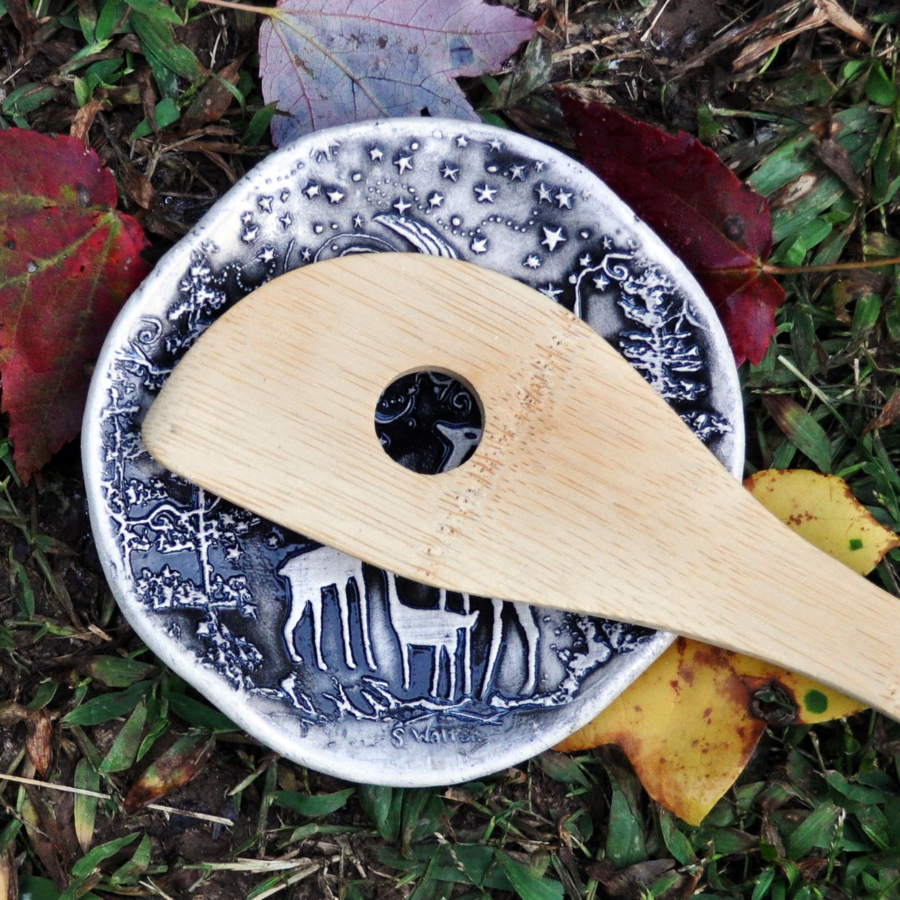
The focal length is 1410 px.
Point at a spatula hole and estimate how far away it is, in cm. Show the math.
Location: (429, 421)
Opposite edges: (375, 418), (483, 424)
Apparent size = sqrt((483 - 375)**2 + (424 - 418)**2) = 108 px
Real size ~ 2.0 cm
Depth = focal length * real size / apparent size = 1410 * 2.0 / 108 = 26.1 cm
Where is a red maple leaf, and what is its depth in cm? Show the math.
Location: (689, 214)
Opposite edges: (560, 92), (773, 333)
Apparent size = sqrt((773 - 560)**2 + (333 - 92)**2) = 322 px
Real size ~ 6.0 cm
Depth = focal length * real size / apparent size = 1410 * 6.0 / 322 = 26.3 cm
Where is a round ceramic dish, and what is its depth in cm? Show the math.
Location: (331, 606)
Opposite edges: (294, 758), (487, 128)
Apparent size = sqrt((487 - 294)**2 + (758 - 128)**2) = 659 px
Real size ~ 12.1 cm
Depth = focal length * real size / apparent size = 1410 * 12.1 / 659 = 25.9 cm
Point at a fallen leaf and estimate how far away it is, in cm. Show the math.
Location: (728, 685)
Opposite edges: (647, 791), (852, 497)
Apparent size = sqrt((852 - 647)**2 + (791 - 497)**2) = 358 px
Real size ~ 6.7 cm
Depth = focal length * real size / apparent size = 1410 * 6.7 / 358 = 26.4 cm
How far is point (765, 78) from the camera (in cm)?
28.0
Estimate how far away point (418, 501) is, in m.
0.24
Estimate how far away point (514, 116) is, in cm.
27.6
